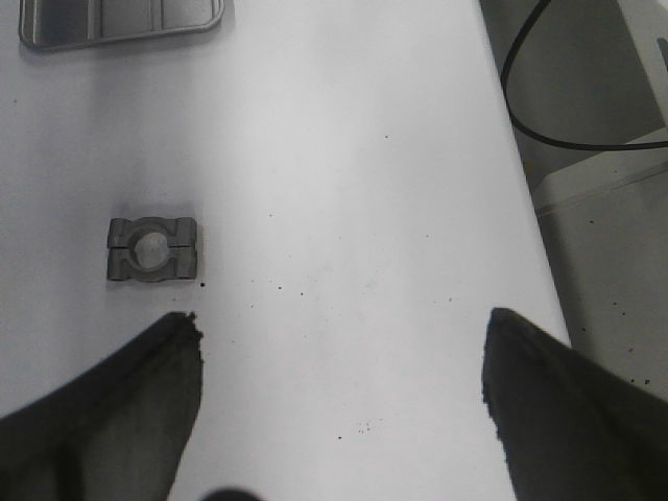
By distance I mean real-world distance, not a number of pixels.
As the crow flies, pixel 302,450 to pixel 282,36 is 27 centimetres.
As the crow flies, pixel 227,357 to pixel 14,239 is 16 centimetres.
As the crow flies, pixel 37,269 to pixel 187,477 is 16 centimetres.
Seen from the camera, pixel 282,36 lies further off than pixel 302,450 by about 7 centimetres.
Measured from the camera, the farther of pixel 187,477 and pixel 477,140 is pixel 477,140.
